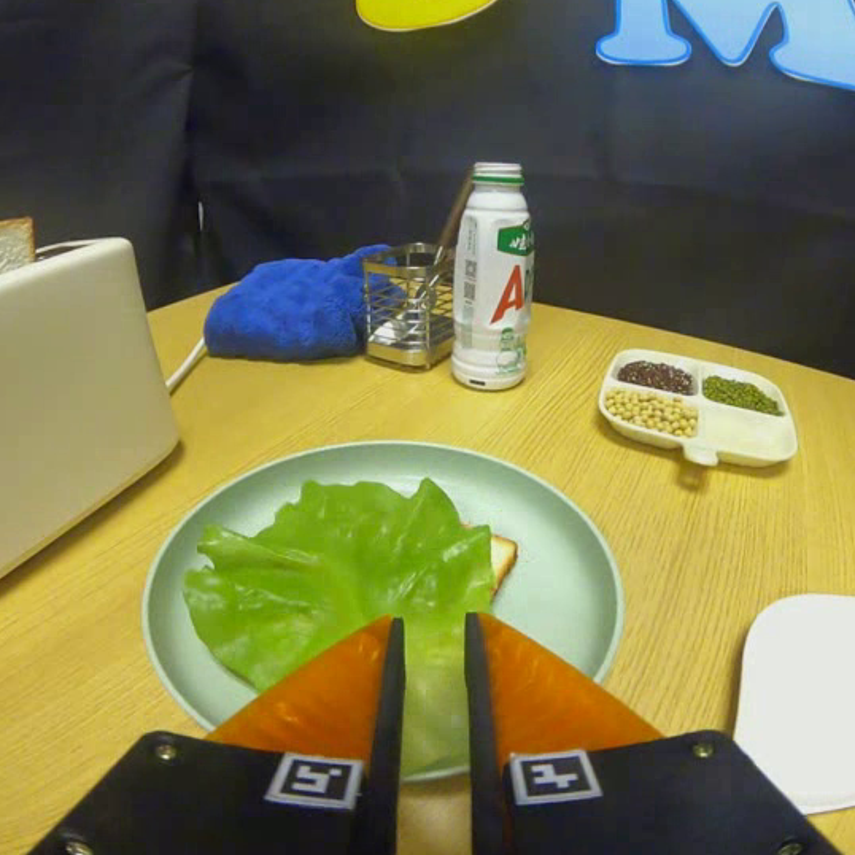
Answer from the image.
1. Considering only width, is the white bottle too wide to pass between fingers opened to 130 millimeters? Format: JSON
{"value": false}
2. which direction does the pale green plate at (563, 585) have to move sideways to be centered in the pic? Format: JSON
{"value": "left"}
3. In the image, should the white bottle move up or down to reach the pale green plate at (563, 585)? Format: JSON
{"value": "down"}
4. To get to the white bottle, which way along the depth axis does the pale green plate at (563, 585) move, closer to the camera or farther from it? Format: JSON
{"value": "farther"}
